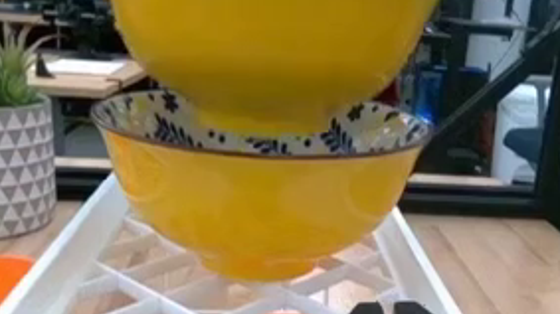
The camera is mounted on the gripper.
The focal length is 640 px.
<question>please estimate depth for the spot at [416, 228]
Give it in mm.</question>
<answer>727</answer>
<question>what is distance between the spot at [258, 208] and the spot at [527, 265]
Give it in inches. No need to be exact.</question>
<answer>21</answer>
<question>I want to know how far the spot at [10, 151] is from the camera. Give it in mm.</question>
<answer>627</answer>
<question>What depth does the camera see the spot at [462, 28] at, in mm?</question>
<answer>3546</answer>
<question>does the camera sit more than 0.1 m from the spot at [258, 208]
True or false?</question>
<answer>true</answer>
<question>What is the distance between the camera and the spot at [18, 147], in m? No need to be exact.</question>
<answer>0.63</answer>
